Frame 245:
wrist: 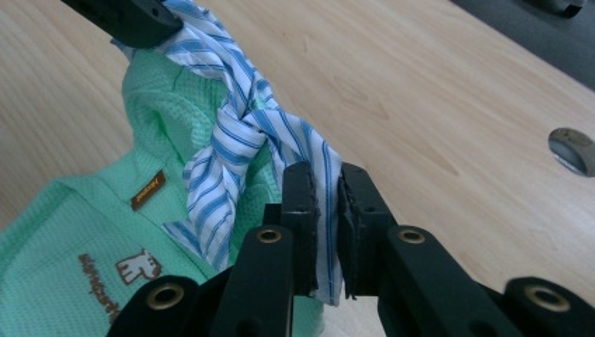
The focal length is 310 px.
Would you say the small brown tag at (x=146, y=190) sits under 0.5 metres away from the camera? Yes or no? Yes
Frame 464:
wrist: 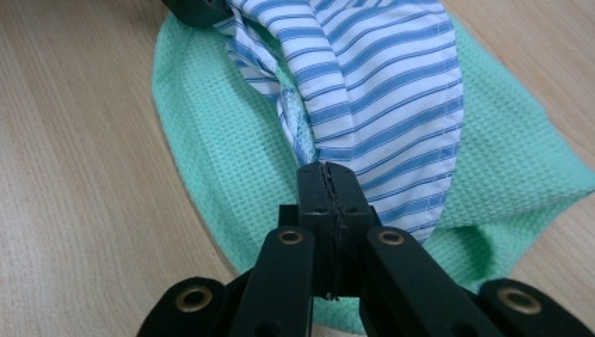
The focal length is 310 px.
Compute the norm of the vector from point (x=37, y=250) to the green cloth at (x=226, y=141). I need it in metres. From point (x=37, y=250) to the green cloth at (x=226, y=141) it is 0.080 metres.
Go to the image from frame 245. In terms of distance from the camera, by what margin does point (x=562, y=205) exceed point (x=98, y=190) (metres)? Measured from the camera, point (x=562, y=205) sits behind point (x=98, y=190) by 0.036 metres.
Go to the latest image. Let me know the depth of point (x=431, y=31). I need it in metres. From the look of it, point (x=431, y=31) is 0.120 metres from the camera.
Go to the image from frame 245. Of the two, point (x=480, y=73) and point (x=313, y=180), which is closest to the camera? Of point (x=313, y=180) and point (x=480, y=73), the one nearer the lens is point (x=313, y=180).
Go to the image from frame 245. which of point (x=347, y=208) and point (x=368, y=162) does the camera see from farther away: Between point (x=347, y=208) and point (x=368, y=162), the greater distance from the camera belongs to point (x=368, y=162).
